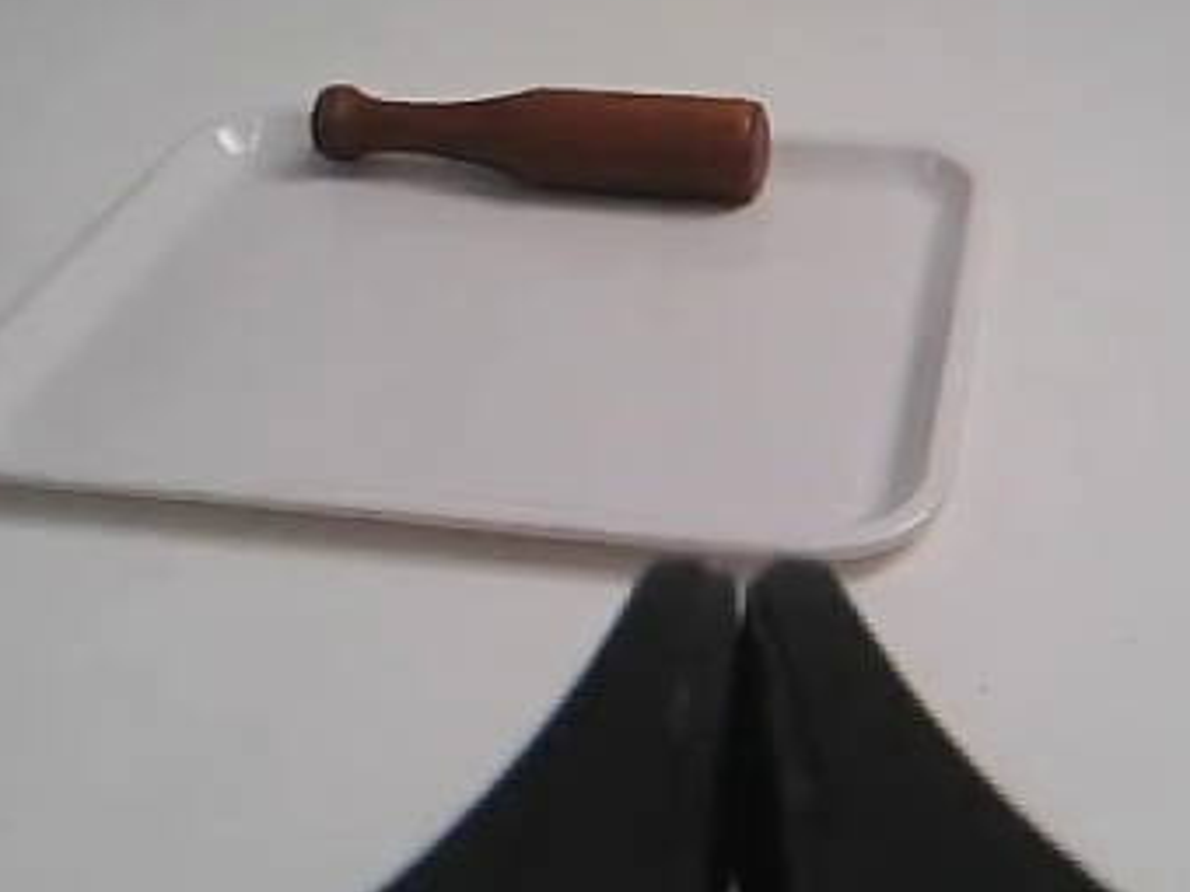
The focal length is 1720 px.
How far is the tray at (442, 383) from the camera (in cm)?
49.4
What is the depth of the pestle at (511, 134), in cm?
57.8
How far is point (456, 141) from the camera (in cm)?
55.8
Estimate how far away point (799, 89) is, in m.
0.610
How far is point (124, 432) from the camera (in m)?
0.455
